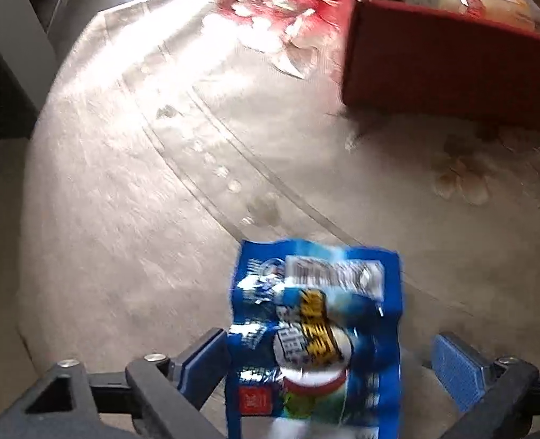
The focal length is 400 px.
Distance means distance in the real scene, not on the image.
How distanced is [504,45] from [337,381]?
0.152 m

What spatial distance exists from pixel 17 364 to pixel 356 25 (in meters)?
0.431

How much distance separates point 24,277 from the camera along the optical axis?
0.568 ft

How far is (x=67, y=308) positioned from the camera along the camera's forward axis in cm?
16.0

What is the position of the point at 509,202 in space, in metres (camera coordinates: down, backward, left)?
(-0.010, -0.170, -0.116)

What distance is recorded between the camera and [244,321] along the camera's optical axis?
5.40 inches

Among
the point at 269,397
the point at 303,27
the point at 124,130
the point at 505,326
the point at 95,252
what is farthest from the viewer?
the point at 303,27

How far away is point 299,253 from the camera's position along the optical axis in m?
0.148

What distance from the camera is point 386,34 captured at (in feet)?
0.478

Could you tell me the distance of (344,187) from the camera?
0.578 ft

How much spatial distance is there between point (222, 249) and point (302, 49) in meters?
0.123

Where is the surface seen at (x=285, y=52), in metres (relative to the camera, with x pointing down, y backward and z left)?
(-0.094, -0.210, -0.006)

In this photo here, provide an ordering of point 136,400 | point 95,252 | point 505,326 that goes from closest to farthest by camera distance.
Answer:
point 136,400 → point 505,326 → point 95,252

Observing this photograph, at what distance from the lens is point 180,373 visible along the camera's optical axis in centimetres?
10.2

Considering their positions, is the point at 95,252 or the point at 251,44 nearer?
the point at 95,252

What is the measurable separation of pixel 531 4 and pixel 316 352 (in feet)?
0.697

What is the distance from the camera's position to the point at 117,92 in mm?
205

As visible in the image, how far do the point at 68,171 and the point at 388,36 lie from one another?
164mm

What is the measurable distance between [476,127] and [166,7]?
0.207 metres

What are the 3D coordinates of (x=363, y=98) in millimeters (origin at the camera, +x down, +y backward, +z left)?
(-60, -185, -44)

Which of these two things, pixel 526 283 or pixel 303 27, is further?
pixel 303 27

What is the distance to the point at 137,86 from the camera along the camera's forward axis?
206 millimetres
